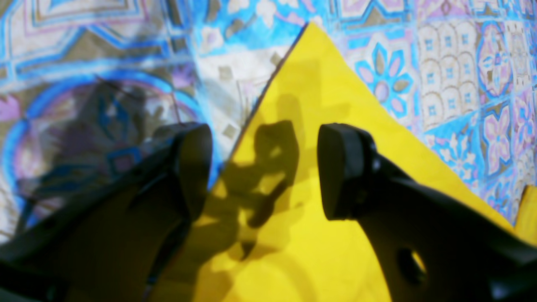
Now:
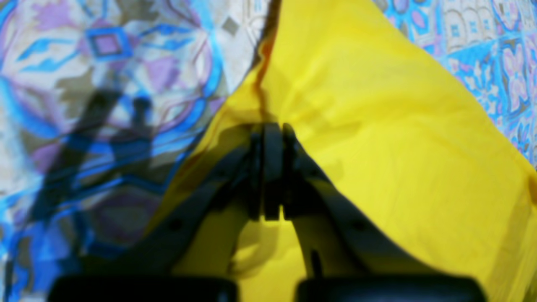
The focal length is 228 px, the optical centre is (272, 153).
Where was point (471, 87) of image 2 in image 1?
[446, 159]
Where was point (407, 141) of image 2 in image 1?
hidden
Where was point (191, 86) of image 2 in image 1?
hidden
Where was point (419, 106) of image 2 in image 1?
hidden
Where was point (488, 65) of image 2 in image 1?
[465, 135]
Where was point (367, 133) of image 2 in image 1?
hidden
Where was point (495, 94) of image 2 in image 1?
[471, 161]
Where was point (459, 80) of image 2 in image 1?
[434, 153]
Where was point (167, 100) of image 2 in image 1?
hidden
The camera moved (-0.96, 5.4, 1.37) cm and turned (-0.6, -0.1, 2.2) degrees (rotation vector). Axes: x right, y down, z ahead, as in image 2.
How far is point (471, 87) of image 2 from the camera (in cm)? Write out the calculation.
In image 1: (446, 159)
Lens distortion: small
Without the rotation = (446, 159) rotated by (0.6, 0.1, -2.2) degrees = (447, 150)
Disparity in y = 150 - 87 = 63 px
Pixels from centre = 150 - 153 = -3 px
Depth = (focal length × move down - pixels from centre × move ahead) / disparity = (228 × 5.4 - (-3) × 1.37) / 63 = (1231.2 - (-4.11)) / 63 = 1235.31 / 63 = 19.6 cm
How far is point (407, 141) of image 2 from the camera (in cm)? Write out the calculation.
In image 1: hidden, so can't triangulate
Depth by eye ≈ 16.5 cm
